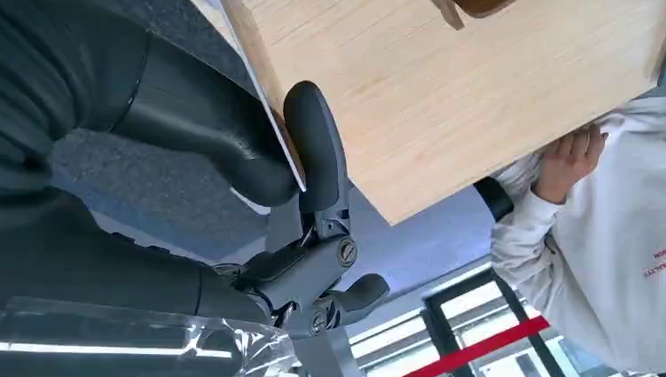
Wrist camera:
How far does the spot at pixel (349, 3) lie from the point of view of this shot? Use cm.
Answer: 31.3cm.
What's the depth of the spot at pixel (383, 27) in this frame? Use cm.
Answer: 34.2cm.
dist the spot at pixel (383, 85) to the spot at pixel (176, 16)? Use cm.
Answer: 84.0cm.
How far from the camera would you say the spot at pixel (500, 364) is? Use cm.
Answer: 294.4cm.
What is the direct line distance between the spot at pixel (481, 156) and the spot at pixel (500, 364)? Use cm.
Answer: 294.8cm.
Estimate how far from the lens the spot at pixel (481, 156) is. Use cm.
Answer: 56.5cm.
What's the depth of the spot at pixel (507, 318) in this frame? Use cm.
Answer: 324.9cm.
